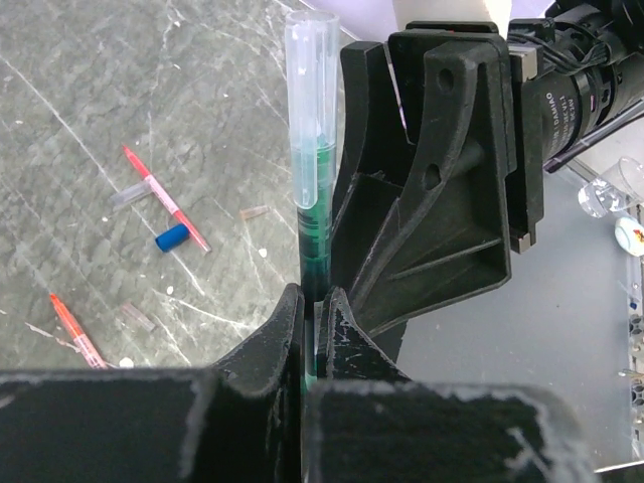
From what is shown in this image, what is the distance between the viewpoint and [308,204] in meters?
0.111

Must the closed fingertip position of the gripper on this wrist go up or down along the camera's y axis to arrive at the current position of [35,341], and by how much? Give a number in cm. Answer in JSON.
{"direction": "down", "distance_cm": 6.5}

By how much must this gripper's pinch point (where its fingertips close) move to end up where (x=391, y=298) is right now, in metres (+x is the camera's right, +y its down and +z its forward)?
(0.029, 0.005, 0.027)

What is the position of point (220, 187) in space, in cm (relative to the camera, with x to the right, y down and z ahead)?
(-11.4, -6.1, 49.9)

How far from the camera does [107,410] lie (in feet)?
0.108

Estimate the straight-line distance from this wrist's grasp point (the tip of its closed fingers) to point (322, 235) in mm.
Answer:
36

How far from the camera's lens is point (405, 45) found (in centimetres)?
17.1

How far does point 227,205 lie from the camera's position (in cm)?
49.2

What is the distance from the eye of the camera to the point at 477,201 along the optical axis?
0.560 feet

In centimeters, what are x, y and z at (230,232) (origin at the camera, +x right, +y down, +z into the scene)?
(-9.9, -0.9, 48.0)

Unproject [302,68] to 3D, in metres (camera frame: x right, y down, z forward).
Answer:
(-0.004, -0.036, 0.092)

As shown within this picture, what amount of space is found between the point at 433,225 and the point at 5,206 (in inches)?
15.99

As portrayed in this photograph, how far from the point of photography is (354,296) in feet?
0.556

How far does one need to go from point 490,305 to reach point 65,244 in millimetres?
506

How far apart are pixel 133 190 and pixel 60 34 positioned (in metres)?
0.213

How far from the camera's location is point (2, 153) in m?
0.421

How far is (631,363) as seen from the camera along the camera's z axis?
655 mm

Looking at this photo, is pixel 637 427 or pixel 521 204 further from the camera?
pixel 637 427

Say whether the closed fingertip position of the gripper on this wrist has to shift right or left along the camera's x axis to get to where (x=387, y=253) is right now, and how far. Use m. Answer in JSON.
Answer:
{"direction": "right", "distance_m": 0.026}

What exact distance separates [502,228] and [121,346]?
0.349 meters

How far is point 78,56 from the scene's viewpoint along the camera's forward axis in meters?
0.497

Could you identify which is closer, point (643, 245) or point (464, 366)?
point (464, 366)

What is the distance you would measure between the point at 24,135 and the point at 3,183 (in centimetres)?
5.8

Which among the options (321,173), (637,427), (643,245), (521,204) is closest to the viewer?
(321,173)

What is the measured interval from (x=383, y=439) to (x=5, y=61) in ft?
1.903

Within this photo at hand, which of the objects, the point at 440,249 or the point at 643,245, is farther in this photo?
the point at 643,245

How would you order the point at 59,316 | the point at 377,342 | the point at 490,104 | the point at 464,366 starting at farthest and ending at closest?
1. the point at 464,366
2. the point at 377,342
3. the point at 59,316
4. the point at 490,104
